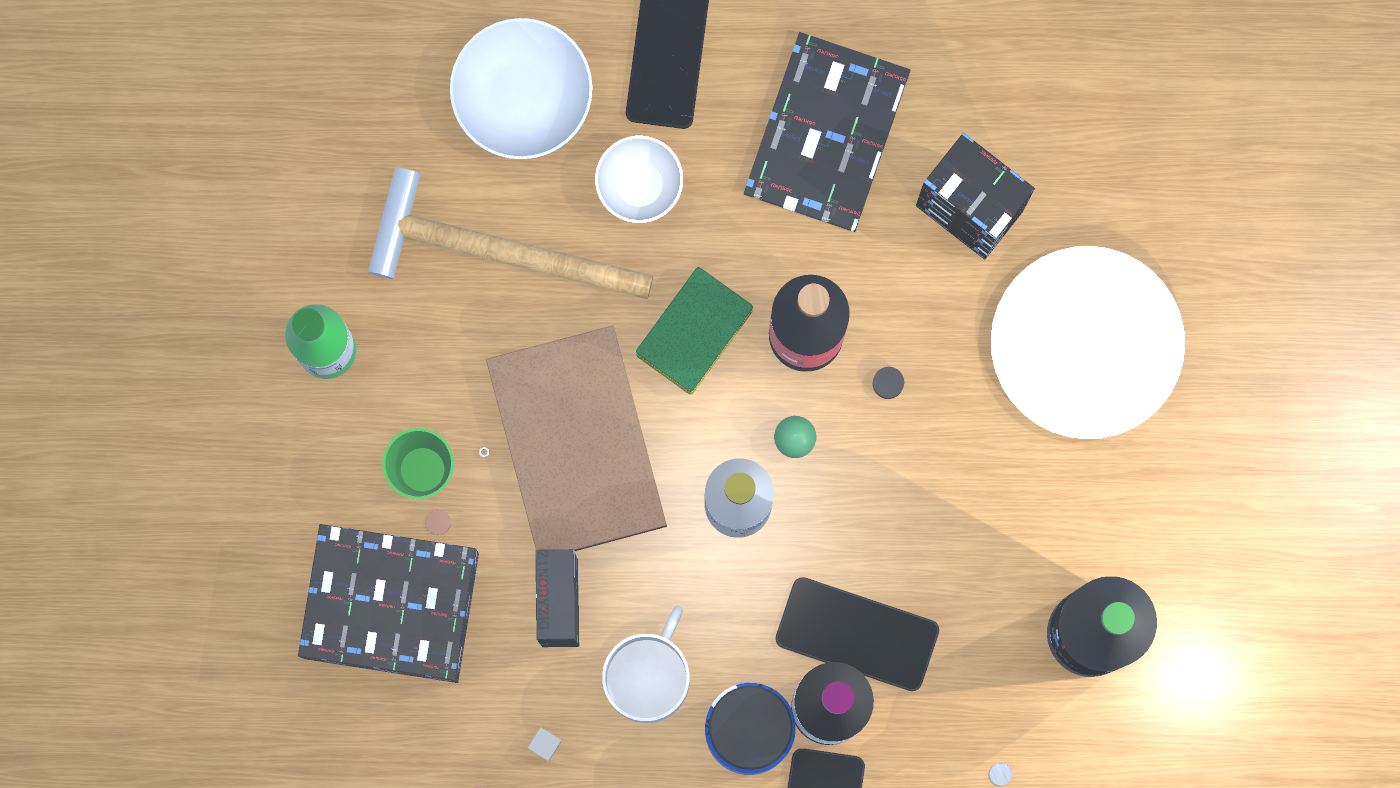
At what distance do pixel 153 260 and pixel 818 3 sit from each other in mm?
726

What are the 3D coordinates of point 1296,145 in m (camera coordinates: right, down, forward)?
(0.608, -0.253, 4.666)

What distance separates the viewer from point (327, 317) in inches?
176.35

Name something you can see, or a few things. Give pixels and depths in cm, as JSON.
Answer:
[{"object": "book", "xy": [827, 132], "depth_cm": 465.3}]

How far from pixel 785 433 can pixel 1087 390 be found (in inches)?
12.29

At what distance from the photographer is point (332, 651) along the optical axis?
4.536 m

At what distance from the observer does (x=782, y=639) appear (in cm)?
460.8

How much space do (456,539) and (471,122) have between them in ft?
1.389

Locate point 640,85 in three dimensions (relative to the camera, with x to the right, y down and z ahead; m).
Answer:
(-0.061, -0.314, 4.663)

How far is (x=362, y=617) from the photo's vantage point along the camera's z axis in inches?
178.73

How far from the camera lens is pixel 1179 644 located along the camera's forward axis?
4.616m

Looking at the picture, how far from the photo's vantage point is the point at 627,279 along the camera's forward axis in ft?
15.178

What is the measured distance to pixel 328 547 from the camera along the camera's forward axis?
454.7cm

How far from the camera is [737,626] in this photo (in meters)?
4.617

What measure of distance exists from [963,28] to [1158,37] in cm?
19.9
